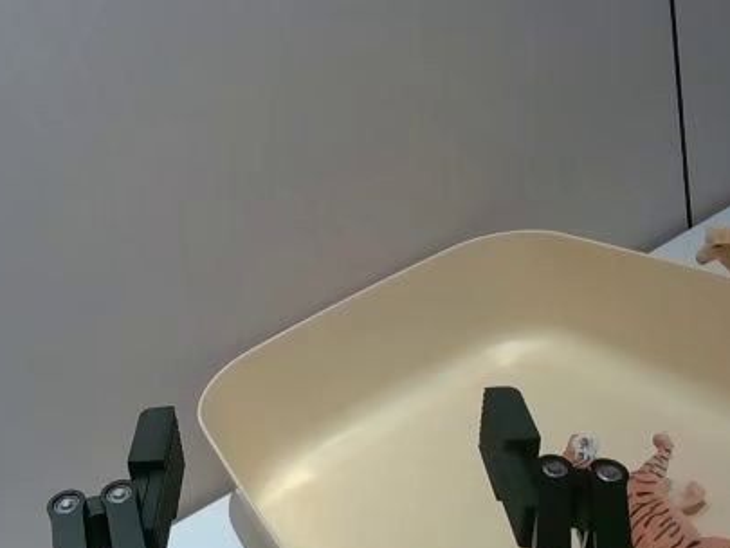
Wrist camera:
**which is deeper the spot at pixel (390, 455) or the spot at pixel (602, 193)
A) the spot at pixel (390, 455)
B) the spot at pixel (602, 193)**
B

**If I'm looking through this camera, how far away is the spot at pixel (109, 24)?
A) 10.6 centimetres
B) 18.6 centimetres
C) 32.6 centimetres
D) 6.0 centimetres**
C

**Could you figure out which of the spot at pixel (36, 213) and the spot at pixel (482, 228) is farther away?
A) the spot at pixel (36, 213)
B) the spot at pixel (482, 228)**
B

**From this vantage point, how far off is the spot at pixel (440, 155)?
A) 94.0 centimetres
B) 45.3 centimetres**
B

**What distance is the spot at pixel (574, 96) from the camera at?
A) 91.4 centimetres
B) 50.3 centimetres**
B

